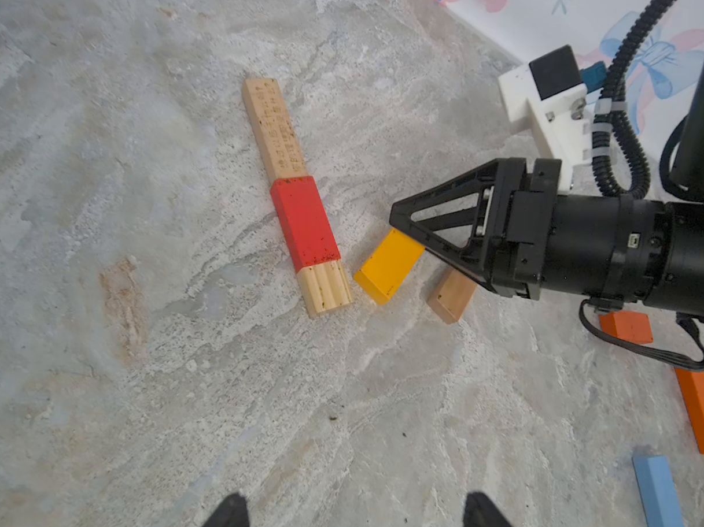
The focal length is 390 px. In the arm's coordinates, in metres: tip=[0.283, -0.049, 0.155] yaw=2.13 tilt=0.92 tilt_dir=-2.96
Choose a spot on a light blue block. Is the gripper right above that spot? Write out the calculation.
Light blue block: at (653, 472)
Spot straight below the gripper: (247, 474)
Error right in the image: about 0.351 m
Error up in the image: about -0.008 m
Image right, in the arm's axes = (cos(yaw), sin(yaw)) = (cos(2.13), sin(2.13)) = (-0.531, 0.848)
Image up, in the arm's axes = (-sin(yaw), cos(yaw)) = (-0.848, -0.531)
Move = error right * image right + error up * image up = 0.351 * (-0.531, 0.848) + (-0.008) * (-0.848, -0.531) = (-0.180, 0.302) m
New position = tip + move = (0.283, -0.049) + (-0.180, 0.302) = (0.103, 0.253) m
Distance to move = sqrt((-0.180)^2 + 0.302^2) = 0.352 m
Lined up (within 0.02 m)? 0.352 >= 0.02, so no
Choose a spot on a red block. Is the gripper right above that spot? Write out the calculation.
Red block: at (295, 196)
Spot straight below the gripper: (247, 474)
Error right in the image: about 0.012 m
Error up in the image: about 0.159 m
Image right, in the arm's axes = (cos(yaw), sin(yaw)) = (cos(2.13), sin(2.13)) = (-0.531, 0.848)
Image up, in the arm's axes = (-sin(yaw), cos(yaw)) = (-0.848, -0.531)
Move = error right * image right + error up * image up = 0.012 * (-0.531, 0.848) + 0.159 * (-0.848, -0.531) = (-0.141, -0.074) m
New position = tip + move = (0.283, -0.049) + (-0.141, -0.074) = (0.142, -0.123) m
Distance to move = sqrt((-0.141)^2 + (-0.074)^2) = 0.159 m
Lined up (within 0.02 m)? 0.159 >= 0.02, so no
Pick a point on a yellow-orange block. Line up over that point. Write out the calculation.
Yellow-orange block: at (326, 289)
Spot straight below the gripper: (247, 474)
Error right in the image: about 0.037 m
Error up in the image: about 0.102 m
Image right, in the arm's axes = (cos(yaw), sin(yaw)) = (cos(2.13), sin(2.13)) = (-0.531, 0.848)
Image up, in the arm's axes = (-sin(yaw), cos(yaw)) = (-0.848, -0.531)
Move = error right * image right + error up * image up = 0.037 * (-0.531, 0.848) + 0.102 * (-0.848, -0.531) = (-0.106, -0.023) m
New position = tip + move = (0.283, -0.049) + (-0.106, -0.023) = (0.177, -0.072) m
Distance to move = sqrt((-0.106)^2 + (-0.023)^2) = 0.108 m
Lined up already (within 0.02 m)? 0.108 >= 0.02, so no
